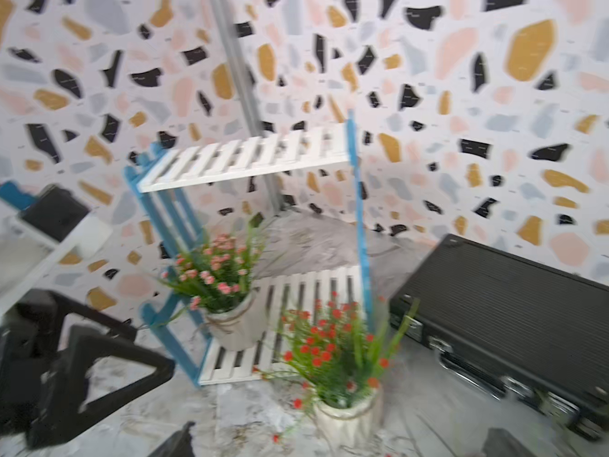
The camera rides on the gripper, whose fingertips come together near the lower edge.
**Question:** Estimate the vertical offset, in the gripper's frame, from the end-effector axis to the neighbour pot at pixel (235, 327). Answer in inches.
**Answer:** down by 7.8 in

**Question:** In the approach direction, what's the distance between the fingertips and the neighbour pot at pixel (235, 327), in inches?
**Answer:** 12.9 in

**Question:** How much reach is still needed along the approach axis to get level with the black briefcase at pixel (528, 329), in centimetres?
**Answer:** 27.9 cm

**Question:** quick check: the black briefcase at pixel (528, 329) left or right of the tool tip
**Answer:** right

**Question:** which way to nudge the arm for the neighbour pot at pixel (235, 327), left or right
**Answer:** left

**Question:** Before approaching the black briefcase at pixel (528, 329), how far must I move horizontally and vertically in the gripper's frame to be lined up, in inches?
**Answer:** right by 9.9 in, down by 6.4 in

